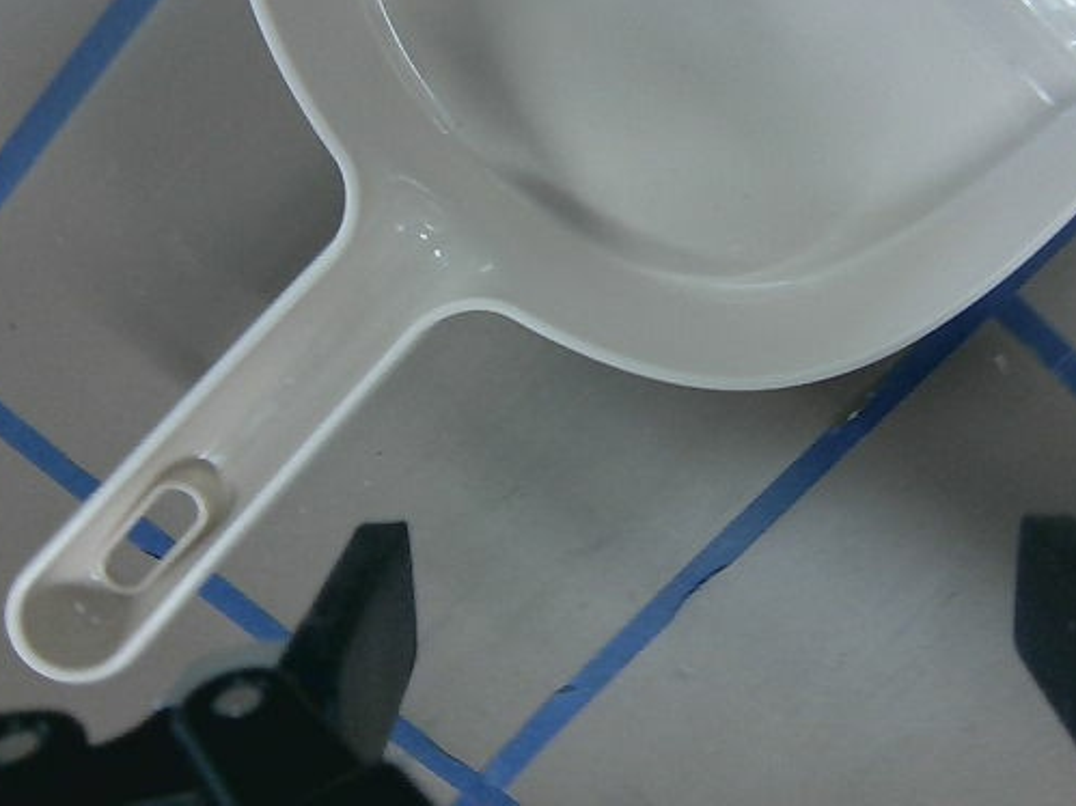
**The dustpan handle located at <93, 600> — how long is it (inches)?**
5.3

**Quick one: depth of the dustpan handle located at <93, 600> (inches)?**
9.2

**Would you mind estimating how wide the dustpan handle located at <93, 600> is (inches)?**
1.2

